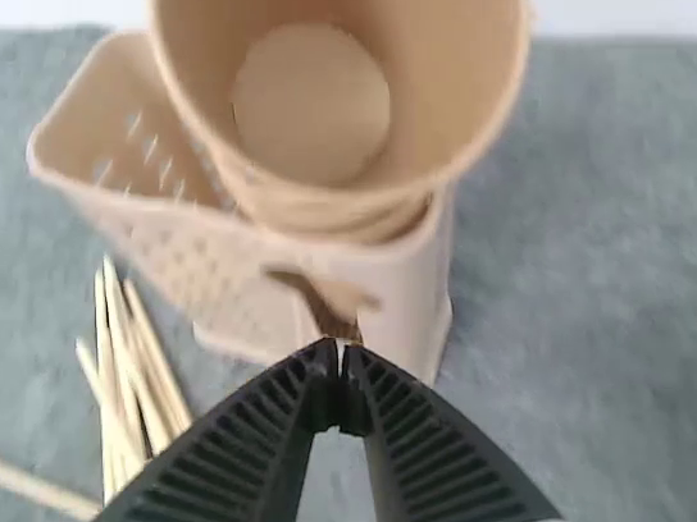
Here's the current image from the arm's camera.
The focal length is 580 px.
What's the spatial distance between the basket at (281, 268) and the cups at (329, 86) (cm)? -> 6.7
What depth does the camera see the basket at (281, 268) at (cm)? -> 21.4
How far away from the viewer does the cups at (329, 86) sit (cm)? -> 19.0
how much further back is the spot at (24, 62) compared to the spot at (449, 285)
I need it in cm. -> 15.2
